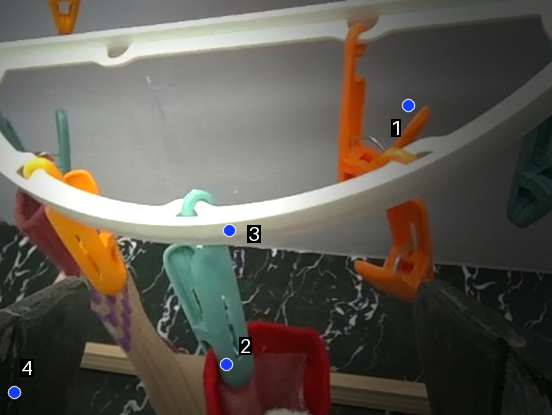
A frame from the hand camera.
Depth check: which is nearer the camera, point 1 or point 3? Point 3 is closer.
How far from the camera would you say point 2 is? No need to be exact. Maybe 22 centimetres.
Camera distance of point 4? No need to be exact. Roughly 11 centimetres.
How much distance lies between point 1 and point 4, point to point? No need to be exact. 47 centimetres
